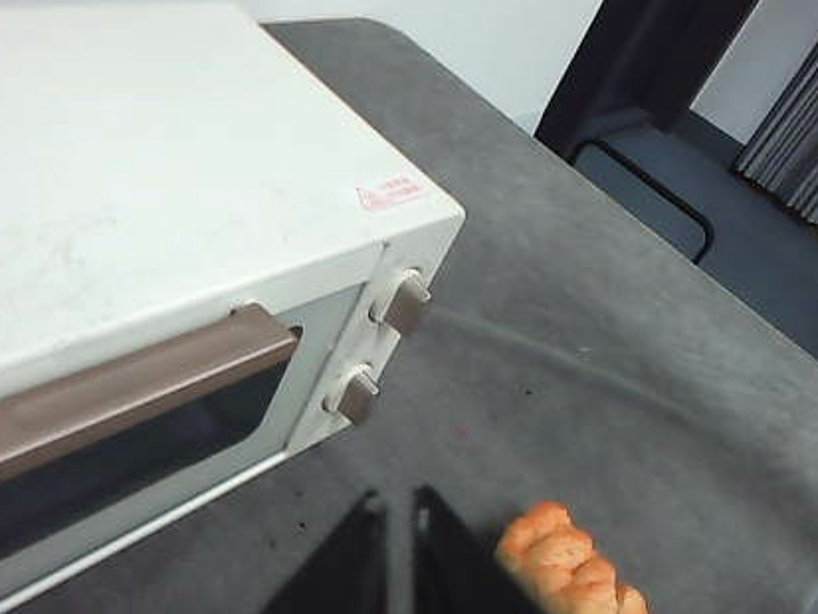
What left-right shift would put the TCP in line with the handle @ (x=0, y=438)? [centimeters] Use signs: + is right.
-12.5
Could you estimate how far the handle is from the camera? [centimeters]
28.0
